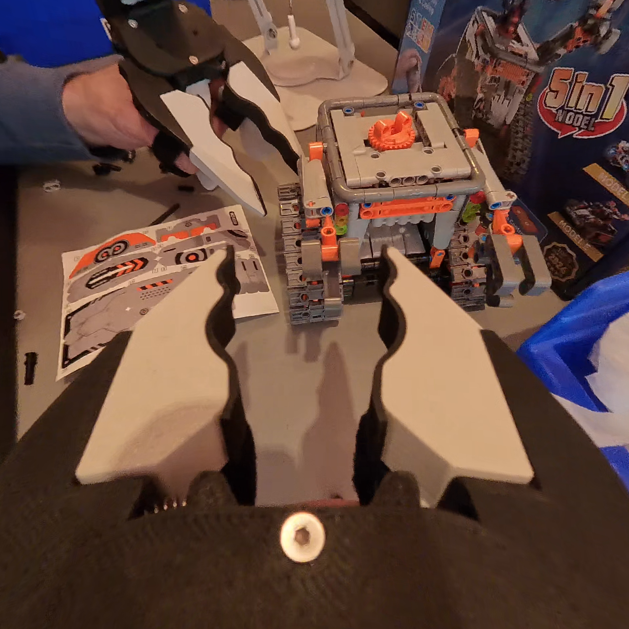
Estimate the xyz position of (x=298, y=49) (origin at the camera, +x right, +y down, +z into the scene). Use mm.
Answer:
(-21, -368, 479)

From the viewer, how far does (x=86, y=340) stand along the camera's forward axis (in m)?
0.269

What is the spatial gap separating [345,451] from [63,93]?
0.347m

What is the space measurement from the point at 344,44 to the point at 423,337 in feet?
1.471

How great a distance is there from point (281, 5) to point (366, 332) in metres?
0.608

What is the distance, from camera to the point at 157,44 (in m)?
0.233

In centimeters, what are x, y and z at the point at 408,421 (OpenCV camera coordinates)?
(1.8, 2.0, 7.2)

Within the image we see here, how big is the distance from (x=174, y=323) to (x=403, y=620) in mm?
73

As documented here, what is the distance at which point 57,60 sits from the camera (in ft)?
1.582

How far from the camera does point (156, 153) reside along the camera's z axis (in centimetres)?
26.4

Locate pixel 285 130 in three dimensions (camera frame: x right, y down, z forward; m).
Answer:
(-0.021, -0.140, 0.267)

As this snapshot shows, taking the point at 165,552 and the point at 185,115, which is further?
the point at 185,115

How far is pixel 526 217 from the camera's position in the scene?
298 millimetres

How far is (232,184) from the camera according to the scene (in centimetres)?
24.7

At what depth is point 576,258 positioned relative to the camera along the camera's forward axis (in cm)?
27.0

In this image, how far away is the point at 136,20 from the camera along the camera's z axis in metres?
0.229

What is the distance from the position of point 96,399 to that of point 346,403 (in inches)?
7.98

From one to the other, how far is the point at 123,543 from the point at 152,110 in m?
0.255

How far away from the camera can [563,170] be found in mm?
255
